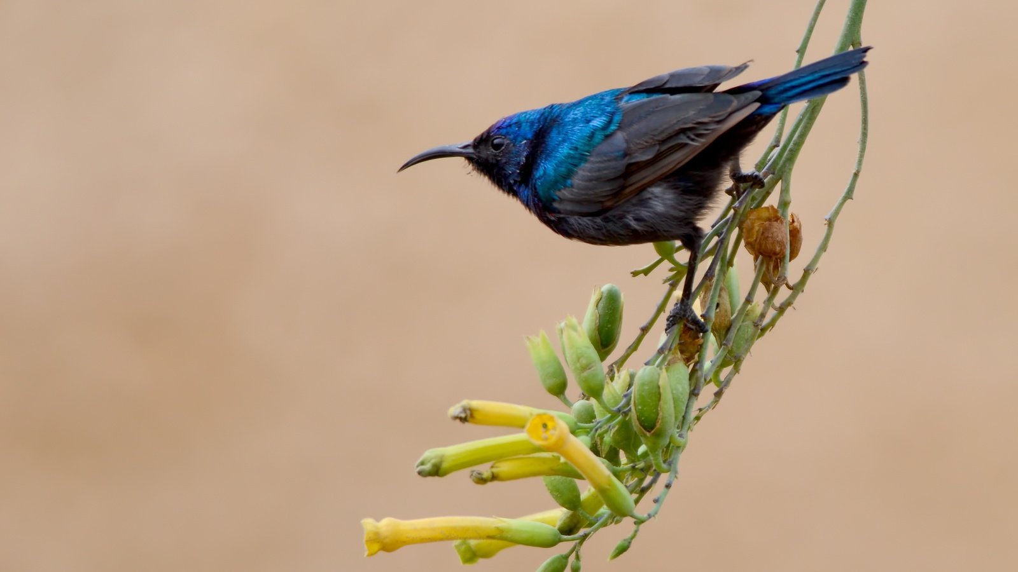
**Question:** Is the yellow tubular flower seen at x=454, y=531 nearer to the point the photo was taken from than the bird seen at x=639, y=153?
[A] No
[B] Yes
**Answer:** [B] Yes

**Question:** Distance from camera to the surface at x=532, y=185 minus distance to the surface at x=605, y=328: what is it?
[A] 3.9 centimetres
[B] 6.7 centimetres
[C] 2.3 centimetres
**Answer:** [B] 6.7 centimetres

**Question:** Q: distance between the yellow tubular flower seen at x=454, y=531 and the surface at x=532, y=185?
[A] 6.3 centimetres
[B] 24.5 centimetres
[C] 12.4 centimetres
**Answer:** [C] 12.4 centimetres

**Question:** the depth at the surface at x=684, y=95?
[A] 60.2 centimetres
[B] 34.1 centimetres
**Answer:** [B] 34.1 centimetres

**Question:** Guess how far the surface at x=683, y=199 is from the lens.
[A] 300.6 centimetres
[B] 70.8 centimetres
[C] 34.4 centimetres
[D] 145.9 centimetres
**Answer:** [C] 34.4 centimetres

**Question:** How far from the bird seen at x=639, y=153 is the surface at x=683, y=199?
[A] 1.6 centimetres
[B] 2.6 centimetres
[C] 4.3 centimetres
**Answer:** [A] 1.6 centimetres

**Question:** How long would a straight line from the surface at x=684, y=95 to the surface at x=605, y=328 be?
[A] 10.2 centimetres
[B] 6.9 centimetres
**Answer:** [B] 6.9 centimetres

